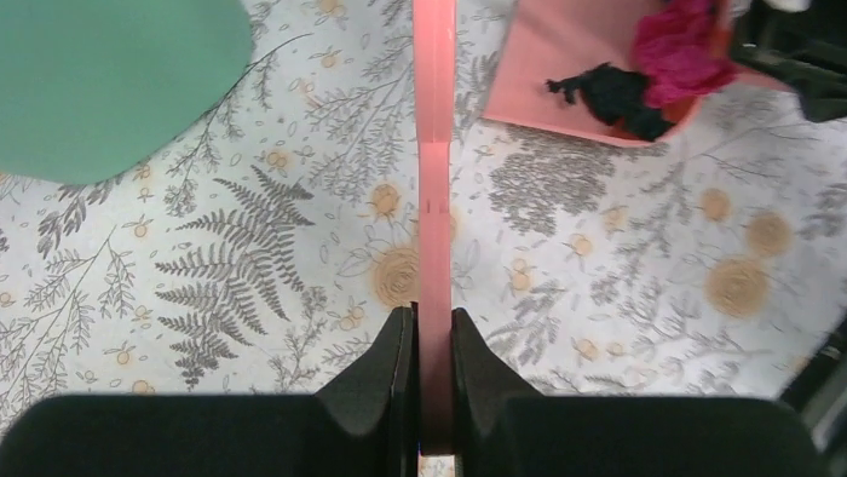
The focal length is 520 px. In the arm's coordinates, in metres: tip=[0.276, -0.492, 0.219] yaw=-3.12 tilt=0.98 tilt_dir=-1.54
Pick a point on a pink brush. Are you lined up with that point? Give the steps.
Pink brush: pixel (434, 55)
Spot straight below the gripper: (443, 307)
Gap right in the picture ~ 0.000 m
Gap up in the picture ~ 0.064 m
Picture right, in the arm's axes = (cos(yaw), sin(yaw)) = (cos(-3.12), sin(-3.12)) = (-1.000, -0.022)
Picture up, in the arm's axes = (-sin(yaw), cos(yaw)) = (0.022, -1.000)
Move = gap right * picture right + gap up * picture up = 0.000 * (-1.000, -0.022) + 0.064 * (0.022, -1.000) = (0.001, -0.064) m
Target = tip + move = (0.276, -0.492) + (0.001, -0.064) = (0.277, -0.556) m
Length of the move = sqrt(0.001**2 + (-0.064)**2) = 0.064 m
Lined up (within 0.02 m)? 0.064 >= 0.02, so no
